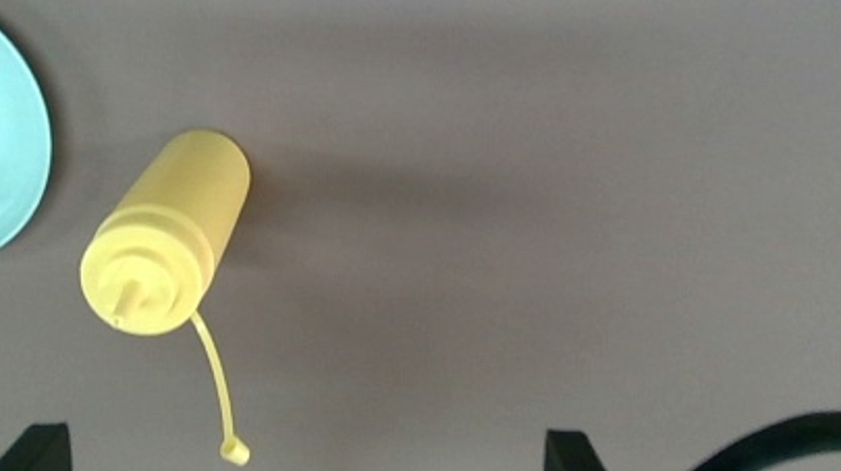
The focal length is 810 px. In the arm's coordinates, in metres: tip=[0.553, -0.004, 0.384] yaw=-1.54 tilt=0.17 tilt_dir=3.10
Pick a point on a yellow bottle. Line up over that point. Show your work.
Yellow bottle: pixel (152, 256)
Where the gripper would land: (353, 81)
Gap right in the image ≈ -0.095 m
Gap up in the image ≈ -0.053 m
Image right, in the arm's axes = (cos(yaw), sin(yaw)) = (cos(-1.54), sin(-1.54)) = (0.031, -1.000)
Image up, in the arm's axes = (-sin(yaw), cos(yaw)) = (1.000, 0.031)
Move = gap right × image right + gap up × image up = -0.095 × (0.031, -1.000) + (-0.053) × (1.000, 0.031) = (-0.056, 0.093) m
Goal = tip + move = (0.553, -0.004) + (-0.056, 0.093) = (0.497, 0.089) m
Length of the move = √((-0.056)² + 0.093²) = 0.109 m
Lined up to begin with (within 0.02 m)? 0.109 ≥ 0.02, so no
